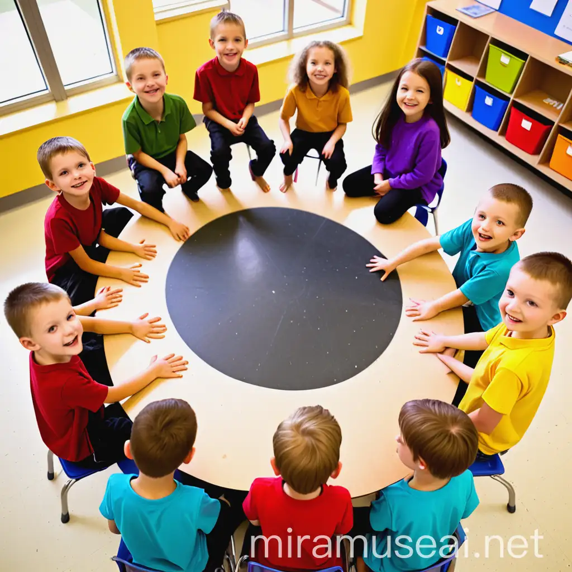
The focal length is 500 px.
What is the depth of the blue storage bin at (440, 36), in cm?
434.8
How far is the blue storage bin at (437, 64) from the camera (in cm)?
455.1
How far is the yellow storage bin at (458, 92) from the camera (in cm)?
440.2
